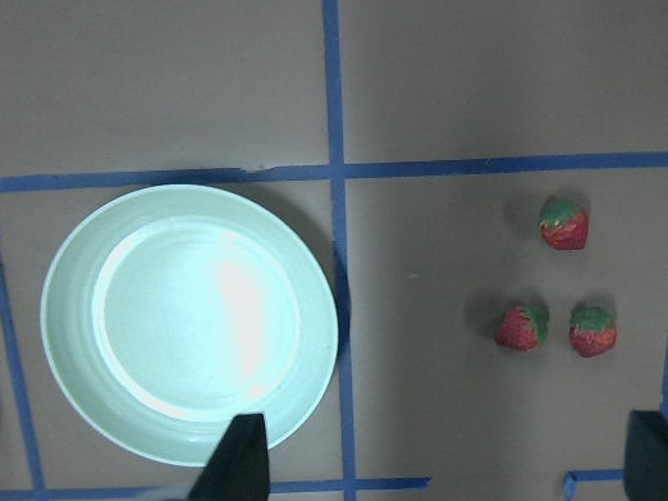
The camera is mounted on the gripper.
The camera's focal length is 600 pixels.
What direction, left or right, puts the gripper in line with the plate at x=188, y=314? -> left
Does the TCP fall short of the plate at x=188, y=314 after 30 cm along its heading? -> no
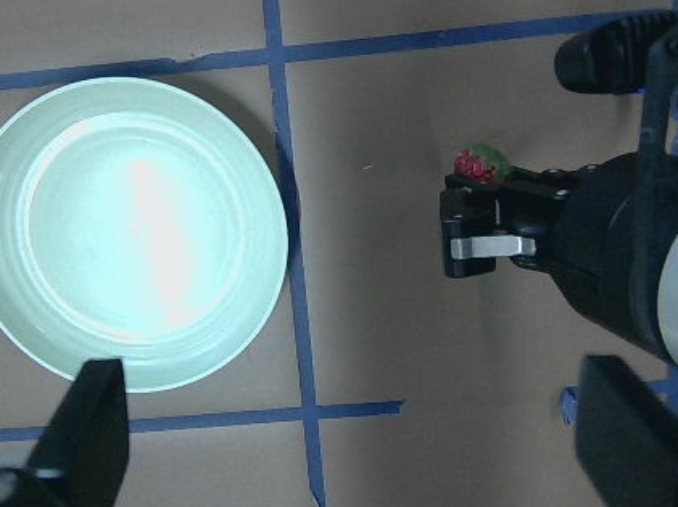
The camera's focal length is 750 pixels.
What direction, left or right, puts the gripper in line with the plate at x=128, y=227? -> left
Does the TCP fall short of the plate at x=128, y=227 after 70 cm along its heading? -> no
